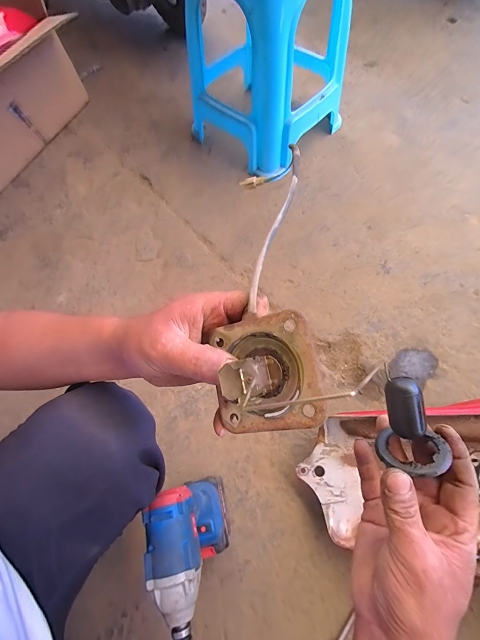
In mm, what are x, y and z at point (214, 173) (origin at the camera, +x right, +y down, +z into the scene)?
(-84, -489, 975)

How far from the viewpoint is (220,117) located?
933mm

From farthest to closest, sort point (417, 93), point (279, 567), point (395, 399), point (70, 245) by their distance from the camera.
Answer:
point (417, 93)
point (70, 245)
point (279, 567)
point (395, 399)

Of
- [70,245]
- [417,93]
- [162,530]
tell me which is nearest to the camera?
[162,530]

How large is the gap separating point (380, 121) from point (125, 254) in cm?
96.4

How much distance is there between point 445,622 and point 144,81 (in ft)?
5.351

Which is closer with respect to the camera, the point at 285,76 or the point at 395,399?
the point at 395,399

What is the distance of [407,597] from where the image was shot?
0.201m

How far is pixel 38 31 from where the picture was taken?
2.793 feet

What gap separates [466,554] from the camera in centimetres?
21.5

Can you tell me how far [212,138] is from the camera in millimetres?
1002

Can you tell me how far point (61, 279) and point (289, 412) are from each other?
0.870 m

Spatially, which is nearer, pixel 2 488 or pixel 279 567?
pixel 2 488

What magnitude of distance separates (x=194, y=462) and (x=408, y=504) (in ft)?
1.620

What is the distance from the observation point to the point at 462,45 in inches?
46.22

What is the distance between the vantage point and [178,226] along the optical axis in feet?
2.807

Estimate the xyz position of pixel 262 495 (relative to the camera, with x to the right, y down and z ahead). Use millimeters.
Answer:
(45, 358, 594)

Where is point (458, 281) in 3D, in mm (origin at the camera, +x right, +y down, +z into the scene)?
(552, -97, 738)

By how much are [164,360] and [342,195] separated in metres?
0.865

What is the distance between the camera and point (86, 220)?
87.1 centimetres

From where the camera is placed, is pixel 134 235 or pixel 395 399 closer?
pixel 395 399

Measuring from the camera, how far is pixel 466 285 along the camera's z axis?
73.3 cm

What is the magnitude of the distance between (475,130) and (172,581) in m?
1.421
